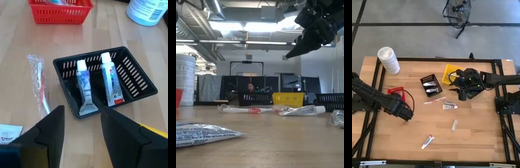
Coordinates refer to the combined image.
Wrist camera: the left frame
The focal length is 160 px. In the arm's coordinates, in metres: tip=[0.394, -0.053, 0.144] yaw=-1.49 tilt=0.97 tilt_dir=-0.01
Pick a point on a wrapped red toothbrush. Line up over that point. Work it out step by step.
Wrapped red toothbrush: at (39, 87)
Going straight down, the gripper lands at: (62, 155)
Gap right in the picture ≈ -0.049 m
Gap up in the picture ≈ 0.118 m
Picture right, in the arm's axes = (cos(yaw), sin(yaw)) = (cos(-1.49), sin(-1.49)) = (0.081, -0.997)
Picture up, in the arm's axes = (-sin(yaw), cos(yaw)) = (0.997, 0.081)
Move = gap right × picture right + gap up × picture up = -0.049 × (0.081, -0.997) + 0.118 × (0.997, 0.081) = (0.114, 0.058) m
New position = tip + move = (0.394, -0.053) + (0.114, 0.058) = (0.508, 0.005) m
Length of the move = √(0.114² + 0.058²) = 0.128 m
Lined up to begin with (within 0.02 m)? 0.128 ≥ 0.02, so no
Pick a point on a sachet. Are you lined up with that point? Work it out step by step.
Sachet: at (8, 134)
Going straight down, the gripper lands at: (62, 155)
Gap right in the picture ≈ -0.085 m
Gap up in the picture ≈ 0.026 m
Picture right, in the arm's axes = (cos(yaw), sin(yaw)) = (cos(-1.49), sin(-1.49)) = (0.081, -0.997)
Picture up, in the arm's axes = (-sin(yaw), cos(yaw)) = (0.997, 0.081)
Move = gap right × picture right + gap up × picture up = -0.085 × (0.081, -0.997) + 0.026 × (0.997, 0.081) = (0.019, 0.087) m
New position = tip + move = (0.394, -0.053) + (0.019, 0.087) = (0.413, 0.034) m
Length of the move = √(0.019² + 0.087²) = 0.089 m
Lined up (within 0.02 m)? 0.089 ≥ 0.02, so no
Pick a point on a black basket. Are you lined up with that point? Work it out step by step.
Black basket: at (109, 82)
Going straight down, the gripper lands at: (62, 155)
Gap right in the picture ≈ 0.080 m
Gap up in the picture ≈ 0.121 m
Picture right, in the arm's axes = (cos(yaw), sin(yaw)) = (cos(-1.49), sin(-1.49)) = (0.081, -0.997)
Picture up, in the arm's axes = (-sin(yaw), cos(yaw)) = (0.997, 0.081)
Move = gap right × picture right + gap up × picture up = 0.080 × (0.081, -0.997) + 0.121 × (0.997, 0.081) = (0.127, -0.070) m
New position = tip + move = (0.394, -0.053) + (0.127, -0.070) = (0.521, -0.123) m
Length of the move = √(0.127² + (-0.070)²) = 0.145 m
Lined up (within 0.02 m)? 0.145 ≥ 0.02, so no
